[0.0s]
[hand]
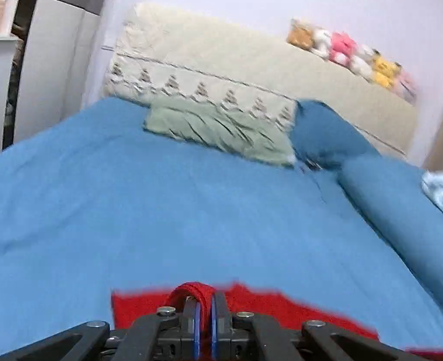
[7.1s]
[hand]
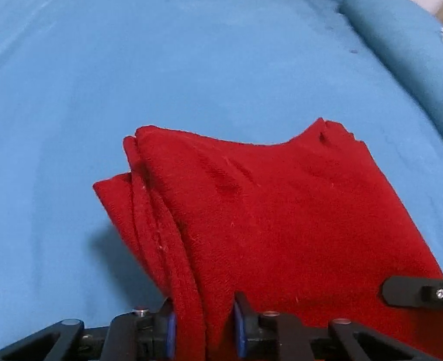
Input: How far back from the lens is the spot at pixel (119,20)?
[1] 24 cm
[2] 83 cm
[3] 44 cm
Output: 3
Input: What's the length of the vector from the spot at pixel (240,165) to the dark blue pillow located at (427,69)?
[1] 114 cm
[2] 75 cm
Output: 2
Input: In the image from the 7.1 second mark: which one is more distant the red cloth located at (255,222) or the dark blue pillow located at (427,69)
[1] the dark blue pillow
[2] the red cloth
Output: 1
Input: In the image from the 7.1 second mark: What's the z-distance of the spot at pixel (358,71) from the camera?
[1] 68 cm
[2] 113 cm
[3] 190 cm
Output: 1
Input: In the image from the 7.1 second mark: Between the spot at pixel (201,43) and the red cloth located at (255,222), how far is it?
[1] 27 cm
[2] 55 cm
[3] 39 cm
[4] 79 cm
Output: 3
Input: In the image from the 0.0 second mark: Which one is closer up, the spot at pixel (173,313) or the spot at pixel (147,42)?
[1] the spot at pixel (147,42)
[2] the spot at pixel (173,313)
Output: 2
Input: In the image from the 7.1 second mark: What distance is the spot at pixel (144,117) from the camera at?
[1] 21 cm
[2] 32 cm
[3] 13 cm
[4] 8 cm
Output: 2
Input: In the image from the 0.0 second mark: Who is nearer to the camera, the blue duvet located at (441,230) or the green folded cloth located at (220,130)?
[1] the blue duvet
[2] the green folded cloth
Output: 1
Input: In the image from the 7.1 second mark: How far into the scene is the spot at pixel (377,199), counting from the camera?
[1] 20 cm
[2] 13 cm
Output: 1
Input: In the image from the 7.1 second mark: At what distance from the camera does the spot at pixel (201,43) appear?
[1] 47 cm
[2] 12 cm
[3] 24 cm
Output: 1
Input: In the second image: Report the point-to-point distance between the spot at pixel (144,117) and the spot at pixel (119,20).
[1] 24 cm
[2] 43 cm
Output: 1
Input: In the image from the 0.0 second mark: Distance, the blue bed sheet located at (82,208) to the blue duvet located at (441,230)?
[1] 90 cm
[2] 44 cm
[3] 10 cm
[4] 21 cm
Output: 1
